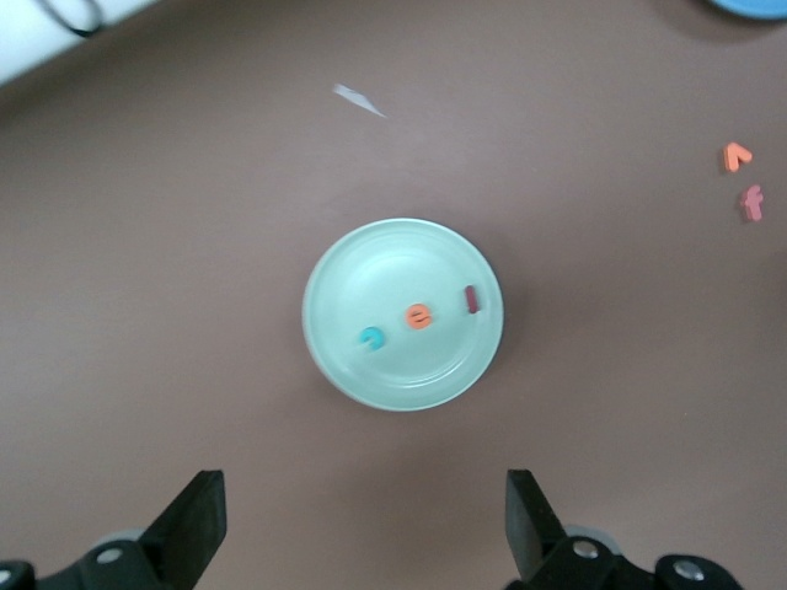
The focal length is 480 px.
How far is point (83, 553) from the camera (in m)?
0.567
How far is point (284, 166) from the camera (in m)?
0.477
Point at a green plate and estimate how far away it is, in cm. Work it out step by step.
Pixel: (400, 357)
Endpoints: (303, 314), (502, 314)
Span in the image = 502 - 303 = 199 px
Actual span ~ 19.9 cm
Depth = focal length * actual span / span in the image = 480 * 19.9 / 199 = 48.0 cm
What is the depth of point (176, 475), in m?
0.544
